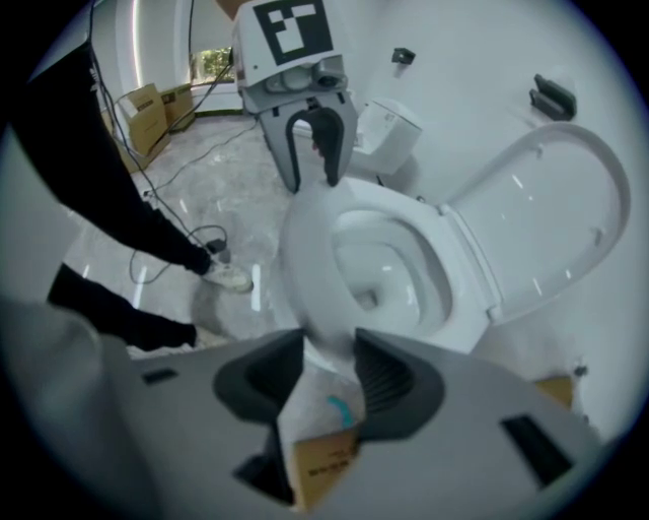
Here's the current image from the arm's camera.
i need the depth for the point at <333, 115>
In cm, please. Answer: about 12.9 cm
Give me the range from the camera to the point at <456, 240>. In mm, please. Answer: about 368 mm
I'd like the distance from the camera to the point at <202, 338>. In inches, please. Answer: about 15.5 in
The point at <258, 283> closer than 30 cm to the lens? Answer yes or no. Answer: no
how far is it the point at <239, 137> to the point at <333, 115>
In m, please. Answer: about 1.731 m
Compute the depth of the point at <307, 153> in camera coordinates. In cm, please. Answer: about 69.2 cm
